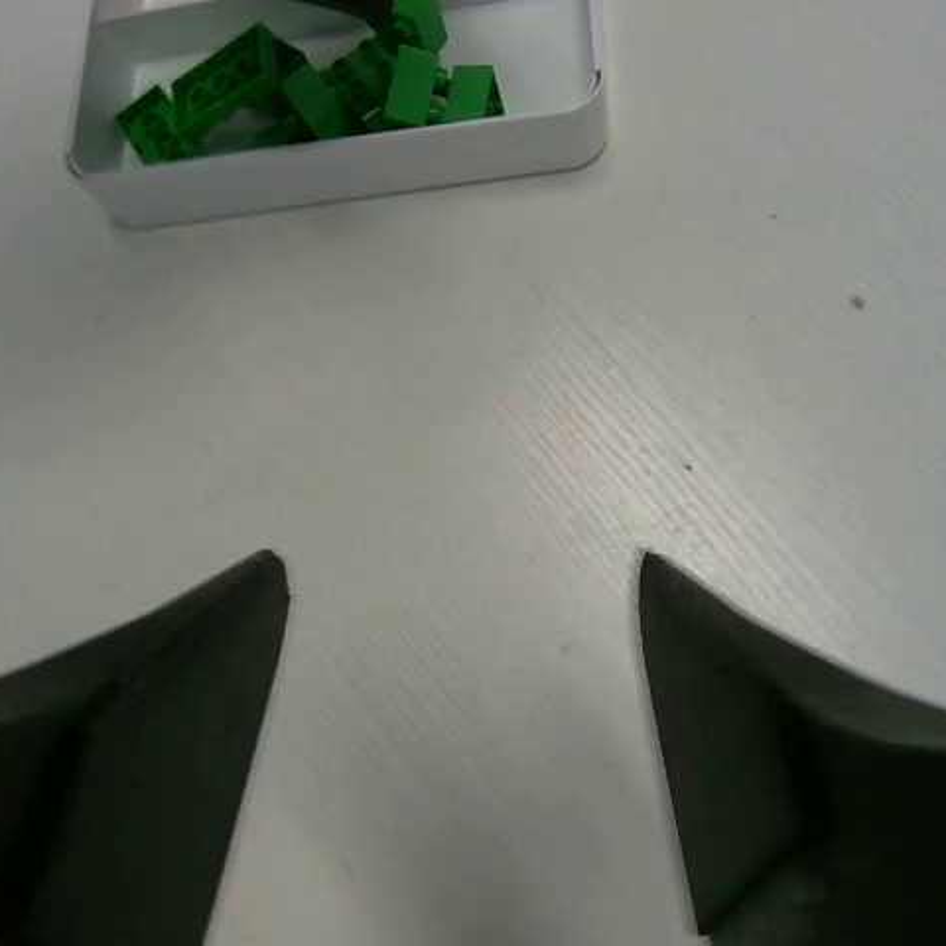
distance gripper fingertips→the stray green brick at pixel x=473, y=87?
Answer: 11.3 in
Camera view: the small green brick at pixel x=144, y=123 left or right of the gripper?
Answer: left
